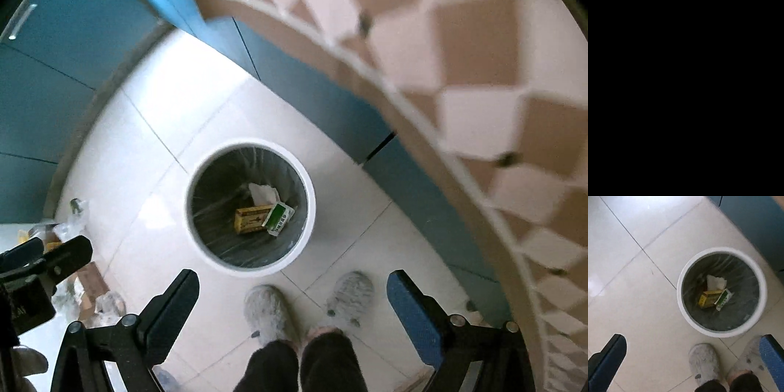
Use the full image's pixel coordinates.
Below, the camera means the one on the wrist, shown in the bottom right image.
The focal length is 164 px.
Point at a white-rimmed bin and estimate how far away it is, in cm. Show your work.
Position in the image: (762, 293)
Endpoints: (722, 246), (722, 338)
Size in pixels = 338 - 246 = 92 px
Actual size ≈ 25.2 cm
Distance from the camera = focal length * actual size / size in pixels = 164 * 25.2 / 92 = 44.9 cm
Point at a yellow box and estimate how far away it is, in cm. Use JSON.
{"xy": [708, 299], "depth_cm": 58.1}
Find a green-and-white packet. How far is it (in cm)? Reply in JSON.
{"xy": [724, 299], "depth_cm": 60.6}
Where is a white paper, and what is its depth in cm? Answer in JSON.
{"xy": [716, 283], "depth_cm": 60.3}
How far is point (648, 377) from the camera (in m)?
0.690
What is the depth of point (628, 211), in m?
0.712
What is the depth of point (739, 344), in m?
0.678
